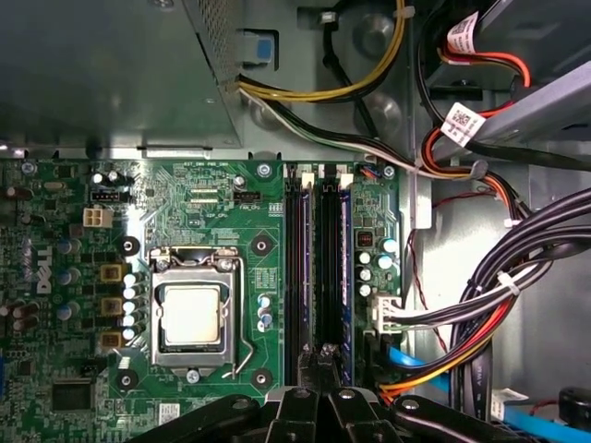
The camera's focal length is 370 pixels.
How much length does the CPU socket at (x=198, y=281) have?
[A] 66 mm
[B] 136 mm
A
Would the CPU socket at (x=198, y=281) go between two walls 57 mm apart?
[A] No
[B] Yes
B
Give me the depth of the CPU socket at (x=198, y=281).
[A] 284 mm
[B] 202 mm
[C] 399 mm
B
